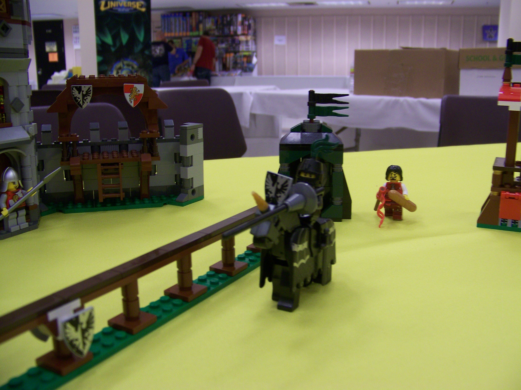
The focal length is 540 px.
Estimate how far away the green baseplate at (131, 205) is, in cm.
46.4
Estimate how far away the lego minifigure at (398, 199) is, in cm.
42.8
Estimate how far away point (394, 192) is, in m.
0.416
